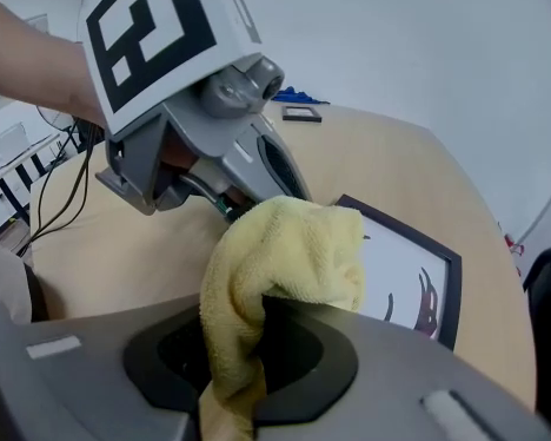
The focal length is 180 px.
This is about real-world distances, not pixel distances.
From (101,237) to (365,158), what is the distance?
429 mm

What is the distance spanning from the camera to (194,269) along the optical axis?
14.3 centimetres

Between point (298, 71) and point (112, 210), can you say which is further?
point (298, 71)

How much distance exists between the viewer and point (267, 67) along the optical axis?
0.258ft

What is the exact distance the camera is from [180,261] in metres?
0.146

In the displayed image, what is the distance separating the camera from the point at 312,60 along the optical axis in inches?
23.61

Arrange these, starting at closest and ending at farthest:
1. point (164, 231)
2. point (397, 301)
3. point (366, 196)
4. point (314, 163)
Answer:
point (397, 301) < point (164, 231) < point (366, 196) < point (314, 163)

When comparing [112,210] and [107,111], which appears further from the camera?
[112,210]

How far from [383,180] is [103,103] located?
32.0cm

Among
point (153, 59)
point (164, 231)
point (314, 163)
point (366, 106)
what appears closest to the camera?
point (153, 59)

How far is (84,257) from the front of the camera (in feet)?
0.426

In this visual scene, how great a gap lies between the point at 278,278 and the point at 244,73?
0.106 m

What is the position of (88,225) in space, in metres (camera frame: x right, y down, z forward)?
(-0.247, 0.013, 0.161)

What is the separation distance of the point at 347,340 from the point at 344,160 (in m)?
0.295

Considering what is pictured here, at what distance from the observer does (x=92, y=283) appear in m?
0.114

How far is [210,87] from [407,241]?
0.209 m

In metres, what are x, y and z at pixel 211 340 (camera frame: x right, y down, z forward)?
(-0.029, 0.058, 0.073)

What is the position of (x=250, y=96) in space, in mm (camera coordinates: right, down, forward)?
(-11, -63, 77)

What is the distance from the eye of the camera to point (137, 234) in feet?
0.531

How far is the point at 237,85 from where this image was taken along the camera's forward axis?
0.227 ft

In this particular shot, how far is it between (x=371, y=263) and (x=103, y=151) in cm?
62.4

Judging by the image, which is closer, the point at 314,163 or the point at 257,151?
the point at 257,151

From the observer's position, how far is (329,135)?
391 millimetres
